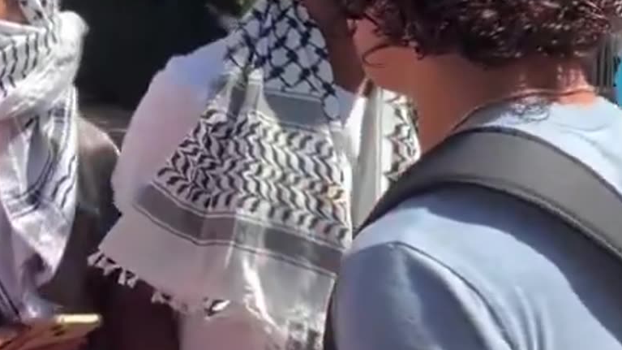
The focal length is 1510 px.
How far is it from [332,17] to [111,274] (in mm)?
598

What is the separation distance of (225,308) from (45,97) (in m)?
0.49

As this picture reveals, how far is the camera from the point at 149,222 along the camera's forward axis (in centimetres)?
242

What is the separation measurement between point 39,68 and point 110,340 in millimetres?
483

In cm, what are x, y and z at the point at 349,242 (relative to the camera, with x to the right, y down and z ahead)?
(6, 11, 242)

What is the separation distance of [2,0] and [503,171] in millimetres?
1374

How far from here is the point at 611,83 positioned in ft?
10.7

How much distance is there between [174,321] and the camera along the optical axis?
8.32 ft

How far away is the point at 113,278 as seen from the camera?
2602mm

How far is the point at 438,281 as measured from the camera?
4.56 ft

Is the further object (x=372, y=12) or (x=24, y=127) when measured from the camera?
(x=24, y=127)

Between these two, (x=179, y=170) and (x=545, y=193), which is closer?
(x=545, y=193)

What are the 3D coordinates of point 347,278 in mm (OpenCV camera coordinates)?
(35, 99, 1440)

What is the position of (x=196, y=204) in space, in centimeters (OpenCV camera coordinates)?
(-18, 5, 241)

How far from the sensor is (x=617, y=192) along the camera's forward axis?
1.50 m

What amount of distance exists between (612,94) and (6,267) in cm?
143

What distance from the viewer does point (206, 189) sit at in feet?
7.88

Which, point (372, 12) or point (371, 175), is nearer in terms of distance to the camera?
point (372, 12)

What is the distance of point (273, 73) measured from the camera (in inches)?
95.9

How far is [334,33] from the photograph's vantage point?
247cm

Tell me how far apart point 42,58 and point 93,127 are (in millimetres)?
266
